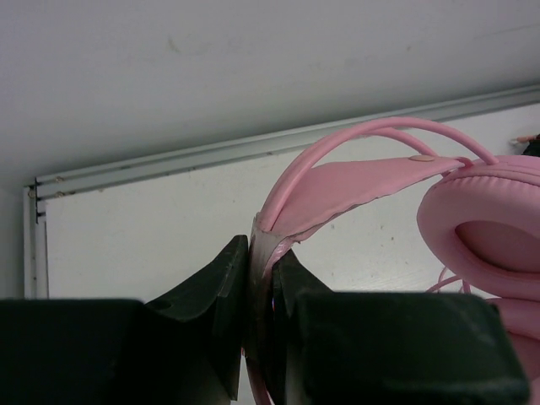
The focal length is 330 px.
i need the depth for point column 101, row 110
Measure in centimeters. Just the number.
51.5
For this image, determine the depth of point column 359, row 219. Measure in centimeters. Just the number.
59.1
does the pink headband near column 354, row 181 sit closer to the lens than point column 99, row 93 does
yep
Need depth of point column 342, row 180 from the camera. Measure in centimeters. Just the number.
13.4
